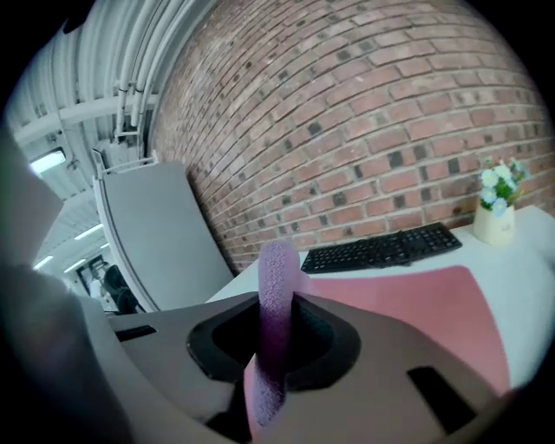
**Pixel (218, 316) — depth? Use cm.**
Maybe 6.0 centimetres.

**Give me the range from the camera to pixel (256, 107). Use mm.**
It's roughly 397 millimetres from the lens.

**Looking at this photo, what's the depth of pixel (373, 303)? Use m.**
Looks like 0.195 metres.

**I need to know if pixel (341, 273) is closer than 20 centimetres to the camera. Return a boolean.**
False

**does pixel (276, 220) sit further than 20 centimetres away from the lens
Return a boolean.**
True

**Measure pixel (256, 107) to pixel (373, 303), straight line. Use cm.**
I get 68.7 centimetres.

